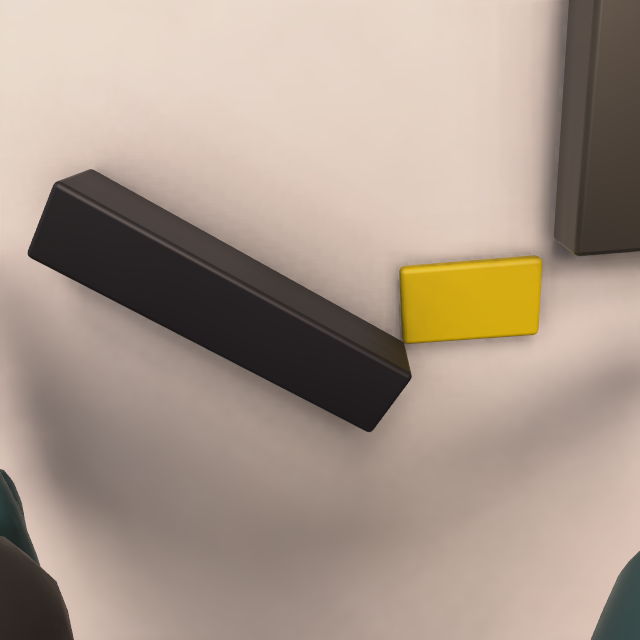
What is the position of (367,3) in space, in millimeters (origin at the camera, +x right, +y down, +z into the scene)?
(15, -97, 175)

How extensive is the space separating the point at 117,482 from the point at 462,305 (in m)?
0.166

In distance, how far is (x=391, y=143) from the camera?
7.51 inches

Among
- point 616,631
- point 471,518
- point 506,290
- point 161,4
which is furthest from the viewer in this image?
point 471,518

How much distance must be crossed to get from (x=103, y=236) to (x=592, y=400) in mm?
191

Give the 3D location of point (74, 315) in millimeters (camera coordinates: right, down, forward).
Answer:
(-94, -2, 219)

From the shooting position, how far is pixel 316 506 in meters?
0.252

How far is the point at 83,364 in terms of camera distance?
0.228 meters

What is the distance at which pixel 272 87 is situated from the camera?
185mm

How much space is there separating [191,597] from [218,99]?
0.227 m

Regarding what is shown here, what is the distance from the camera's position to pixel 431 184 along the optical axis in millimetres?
196

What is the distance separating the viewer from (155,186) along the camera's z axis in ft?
0.652

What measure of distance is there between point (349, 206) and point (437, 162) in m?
0.033

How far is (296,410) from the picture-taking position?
0.765 ft

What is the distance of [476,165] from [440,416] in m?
0.100

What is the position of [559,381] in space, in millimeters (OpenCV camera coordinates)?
(94, 24, 224)

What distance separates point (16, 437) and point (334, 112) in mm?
187

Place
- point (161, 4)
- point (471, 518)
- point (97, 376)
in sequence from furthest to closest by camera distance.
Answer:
point (471, 518)
point (97, 376)
point (161, 4)

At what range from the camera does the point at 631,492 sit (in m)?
0.244

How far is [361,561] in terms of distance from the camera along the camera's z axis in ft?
0.867

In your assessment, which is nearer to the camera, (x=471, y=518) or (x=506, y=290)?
(x=506, y=290)

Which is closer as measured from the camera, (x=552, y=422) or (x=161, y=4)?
(x=161, y=4)

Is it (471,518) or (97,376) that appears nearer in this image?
(97,376)
